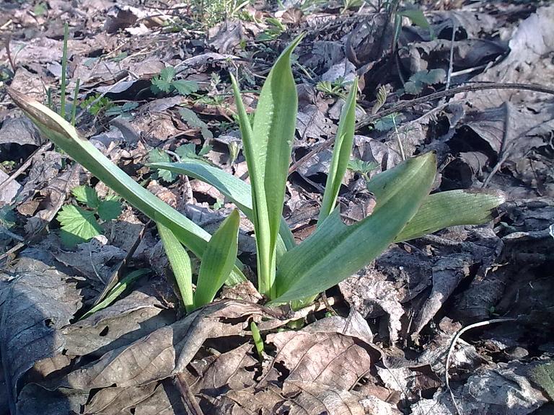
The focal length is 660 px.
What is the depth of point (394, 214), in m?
0.27
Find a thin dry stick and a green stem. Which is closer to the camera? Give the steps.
Thin dry stick: at (454, 344), depth ≈ 33.8 cm
Green stem: at (63, 71), depth ≈ 45.8 cm
Comparison: 33.8 < 45.8
Closer: thin dry stick
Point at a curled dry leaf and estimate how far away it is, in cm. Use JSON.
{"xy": [161, 349], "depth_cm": 30.6}
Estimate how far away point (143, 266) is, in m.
0.37
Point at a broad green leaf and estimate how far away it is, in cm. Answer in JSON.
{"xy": [270, 158], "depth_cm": 31.2}
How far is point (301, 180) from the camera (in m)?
0.47
